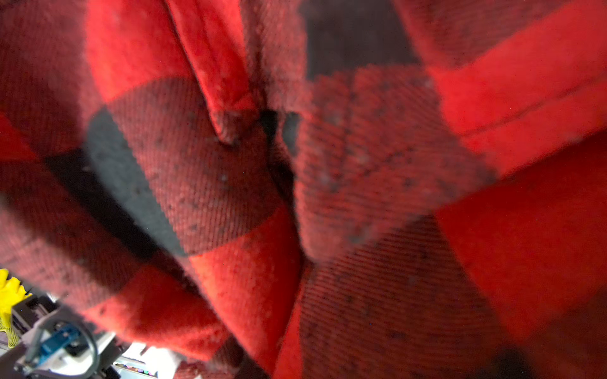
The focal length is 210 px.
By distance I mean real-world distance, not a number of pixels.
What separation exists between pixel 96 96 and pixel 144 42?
1.7cm

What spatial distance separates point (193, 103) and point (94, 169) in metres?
0.03

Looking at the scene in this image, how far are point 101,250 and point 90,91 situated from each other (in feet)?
0.13

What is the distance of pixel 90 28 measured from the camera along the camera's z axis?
0.05 meters

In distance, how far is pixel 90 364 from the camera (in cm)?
18.5

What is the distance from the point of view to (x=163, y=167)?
0.170ft

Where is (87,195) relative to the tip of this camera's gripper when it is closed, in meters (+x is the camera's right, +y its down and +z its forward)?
(-0.058, -0.049, -0.038)

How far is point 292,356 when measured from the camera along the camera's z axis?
5.3 cm

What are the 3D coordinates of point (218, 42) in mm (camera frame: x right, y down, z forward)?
(-19, -33, 52)

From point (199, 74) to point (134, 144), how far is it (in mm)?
22

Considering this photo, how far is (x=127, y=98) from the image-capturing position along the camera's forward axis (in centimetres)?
4.9

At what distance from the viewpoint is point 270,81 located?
0.05 m

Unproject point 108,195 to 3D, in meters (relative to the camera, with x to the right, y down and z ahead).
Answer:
(-0.051, 0.002, 0.057)

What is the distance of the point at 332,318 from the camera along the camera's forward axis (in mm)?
52

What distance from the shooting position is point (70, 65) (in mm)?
50

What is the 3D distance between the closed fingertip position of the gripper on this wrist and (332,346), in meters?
0.05

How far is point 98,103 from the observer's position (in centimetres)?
5.1

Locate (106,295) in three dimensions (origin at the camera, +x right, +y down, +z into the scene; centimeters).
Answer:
(-5.5, 2.9, 6.0)
